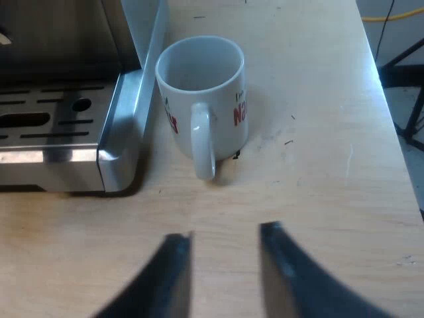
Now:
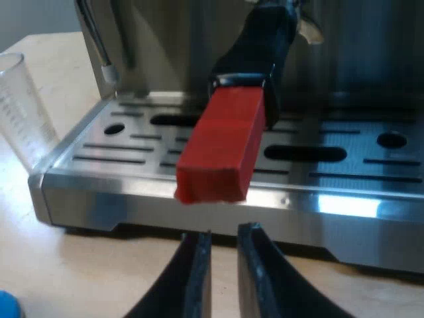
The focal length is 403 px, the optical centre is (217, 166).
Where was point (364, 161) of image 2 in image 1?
[59, 123]
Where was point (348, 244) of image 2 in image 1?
[50, 180]
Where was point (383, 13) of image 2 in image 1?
[63, 11]
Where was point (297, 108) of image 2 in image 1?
[27, 81]
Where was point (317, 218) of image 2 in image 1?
[24, 167]
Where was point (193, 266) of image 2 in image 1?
on the gripper
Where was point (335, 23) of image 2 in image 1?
[32, 19]
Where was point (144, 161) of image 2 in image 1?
out of view
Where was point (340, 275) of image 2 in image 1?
[58, 199]
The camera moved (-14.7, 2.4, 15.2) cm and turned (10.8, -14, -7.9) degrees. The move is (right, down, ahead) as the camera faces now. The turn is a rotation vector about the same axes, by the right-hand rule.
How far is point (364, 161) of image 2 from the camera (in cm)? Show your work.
Match in image 1: (59, 123)
Lens distortion: small
Without the rotation = (59, 123) rotated by (-10.8, 14, 7.9) degrees = (167, 186)
Disparity in x = 167 - 364 = -197 px
Pixels from centre = 167 - 217 = -50 px
Depth = (focal length * move right - pixels from centre * move ahead) / disparity = (403 * (-14.7) - (-50) * 15.2) / (-197) = (-5924.1 - (-760)) / (-197) = -5164.1 / (-197) = 26.2 cm
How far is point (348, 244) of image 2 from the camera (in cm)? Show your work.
Match in image 1: (50, 180)
Lens distortion: small
Without the rotation = (50, 180) rotated by (-10.8, 14, 7.9) degrees = (149, 238)
Disparity in x = 149 - 348 = -199 px
Pixels from centre = 149 - 217 = -68 px
Depth = (focal length * move right - pixels from centre * move ahead) / disparity = (403 * (-14.7) - (-68) * 15.2) / (-199) = (-5924.1 - (-1033.6)) / (-199) = -4890.5 / (-199) = 24.6 cm
